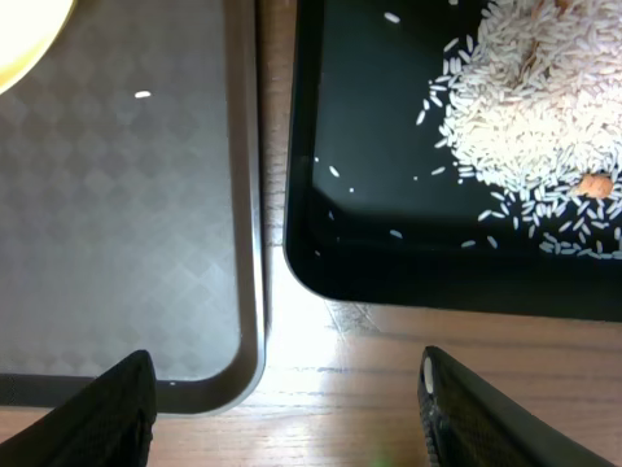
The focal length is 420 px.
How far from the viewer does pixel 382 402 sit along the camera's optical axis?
9.91 inches

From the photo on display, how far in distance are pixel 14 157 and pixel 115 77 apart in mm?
67

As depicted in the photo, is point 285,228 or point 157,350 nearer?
point 285,228

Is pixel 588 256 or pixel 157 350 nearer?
pixel 588 256

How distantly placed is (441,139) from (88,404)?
0.169m

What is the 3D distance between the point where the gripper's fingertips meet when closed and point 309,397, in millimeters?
168

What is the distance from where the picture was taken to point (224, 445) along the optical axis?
26.6 cm

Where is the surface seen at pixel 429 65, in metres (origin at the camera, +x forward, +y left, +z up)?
(0.177, -0.049, 0.069)

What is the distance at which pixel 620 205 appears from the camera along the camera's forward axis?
201 millimetres

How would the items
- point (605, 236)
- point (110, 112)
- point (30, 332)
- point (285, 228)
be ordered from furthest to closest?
1. point (30, 332)
2. point (605, 236)
3. point (110, 112)
4. point (285, 228)

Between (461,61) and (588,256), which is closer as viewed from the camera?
(461,61)

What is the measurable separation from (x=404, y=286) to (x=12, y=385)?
0.240 m

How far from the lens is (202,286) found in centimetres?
21.8

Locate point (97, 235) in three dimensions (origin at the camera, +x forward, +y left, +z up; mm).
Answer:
(207, 109, -1)

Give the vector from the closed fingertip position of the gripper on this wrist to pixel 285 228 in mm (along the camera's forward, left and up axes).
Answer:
(67, 2, 36)

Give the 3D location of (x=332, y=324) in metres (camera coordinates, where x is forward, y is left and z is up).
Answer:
(0.230, -0.011, -0.049)

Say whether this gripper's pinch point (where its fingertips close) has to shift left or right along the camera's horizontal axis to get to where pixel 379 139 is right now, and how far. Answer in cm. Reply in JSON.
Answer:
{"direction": "right", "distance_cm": 3.7}

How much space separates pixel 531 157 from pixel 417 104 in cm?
5.6

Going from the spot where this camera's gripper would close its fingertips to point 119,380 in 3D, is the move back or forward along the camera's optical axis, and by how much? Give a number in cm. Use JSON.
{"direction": "back", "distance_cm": 1.8}

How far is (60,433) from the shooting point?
0.192 ft

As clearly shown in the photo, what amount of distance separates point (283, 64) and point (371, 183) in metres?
0.066

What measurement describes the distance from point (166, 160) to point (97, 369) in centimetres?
13.8

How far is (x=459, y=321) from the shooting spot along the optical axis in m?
0.229

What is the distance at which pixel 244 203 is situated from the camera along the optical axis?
0.200 metres

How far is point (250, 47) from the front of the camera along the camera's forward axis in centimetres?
17.0

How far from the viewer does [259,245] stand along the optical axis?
19.5 cm

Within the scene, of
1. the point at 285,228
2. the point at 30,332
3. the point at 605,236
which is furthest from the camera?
the point at 30,332
